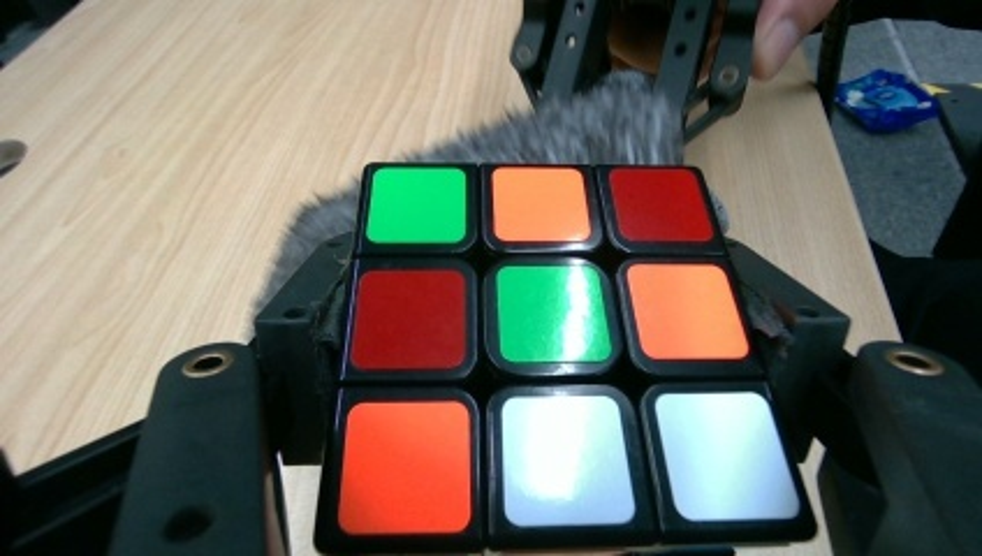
Looking at the small blue packet at (888, 98), how wide is it? -> 0.18 m.
How far does the camera sit from the small blue packet at (888, 98)? -> 1.21 m.
